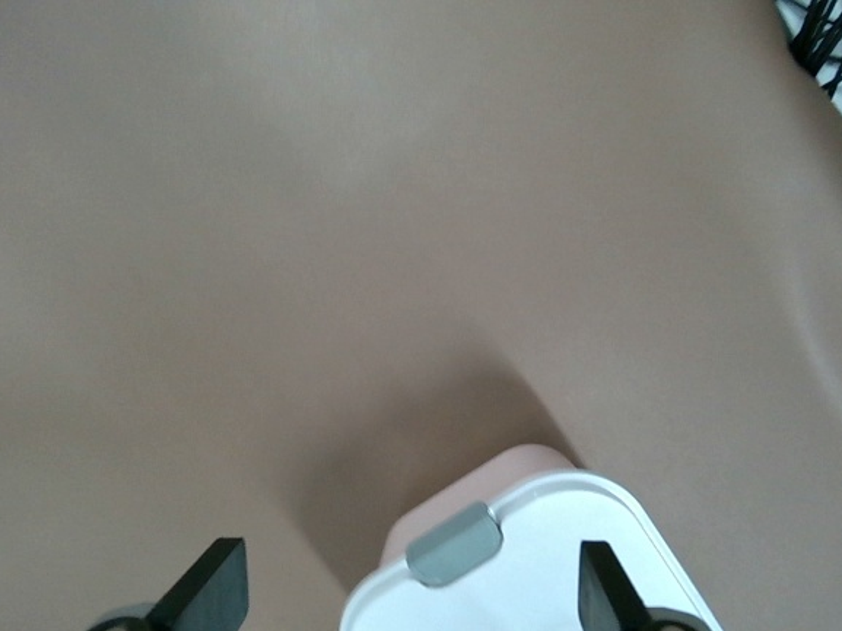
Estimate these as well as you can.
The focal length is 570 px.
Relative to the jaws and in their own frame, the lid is one centimetre to the right, fourteen centimetres down and twenty-one centimetres forward.
